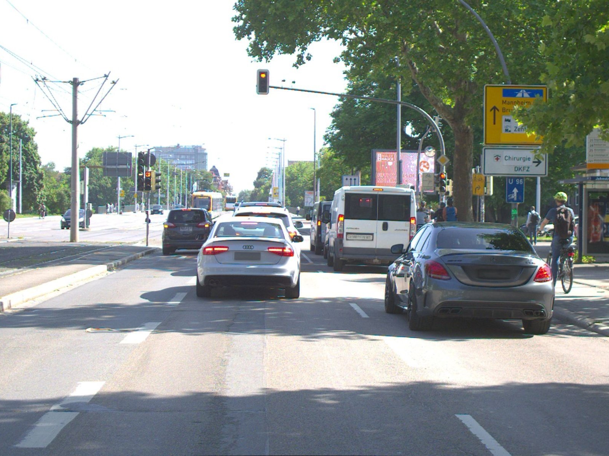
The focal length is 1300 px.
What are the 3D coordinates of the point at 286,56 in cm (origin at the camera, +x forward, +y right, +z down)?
(4915, -66, -643)

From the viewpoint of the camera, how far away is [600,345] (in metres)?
16.1

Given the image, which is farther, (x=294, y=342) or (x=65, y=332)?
(x=65, y=332)

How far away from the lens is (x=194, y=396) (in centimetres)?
1068

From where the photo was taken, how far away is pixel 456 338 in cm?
1620

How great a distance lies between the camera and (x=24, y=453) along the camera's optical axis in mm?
8196

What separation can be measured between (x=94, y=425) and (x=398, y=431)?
2141 millimetres

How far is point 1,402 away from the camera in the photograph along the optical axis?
1029cm

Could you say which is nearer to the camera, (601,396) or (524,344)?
(601,396)

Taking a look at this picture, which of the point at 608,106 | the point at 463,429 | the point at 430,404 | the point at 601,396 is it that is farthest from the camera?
the point at 608,106

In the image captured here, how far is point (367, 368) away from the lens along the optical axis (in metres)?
12.8

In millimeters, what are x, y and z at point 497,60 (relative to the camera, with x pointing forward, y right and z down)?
(39026, 5766, -4968)

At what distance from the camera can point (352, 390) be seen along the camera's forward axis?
37.0 ft

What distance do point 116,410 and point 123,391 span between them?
923 mm

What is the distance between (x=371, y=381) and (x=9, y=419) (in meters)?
3.67

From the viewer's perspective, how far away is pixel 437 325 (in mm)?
16722

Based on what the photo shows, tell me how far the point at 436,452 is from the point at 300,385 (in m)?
3.15

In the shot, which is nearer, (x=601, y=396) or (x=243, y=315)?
(x=601, y=396)

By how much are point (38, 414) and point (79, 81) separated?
49.1m

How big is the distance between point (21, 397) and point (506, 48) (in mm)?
30313

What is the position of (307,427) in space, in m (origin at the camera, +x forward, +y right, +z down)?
(9.21, 0.02, 1.40)

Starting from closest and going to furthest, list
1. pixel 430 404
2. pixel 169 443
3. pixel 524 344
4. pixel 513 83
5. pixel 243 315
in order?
pixel 169 443 < pixel 430 404 < pixel 524 344 < pixel 243 315 < pixel 513 83

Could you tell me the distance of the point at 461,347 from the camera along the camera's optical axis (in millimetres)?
15229
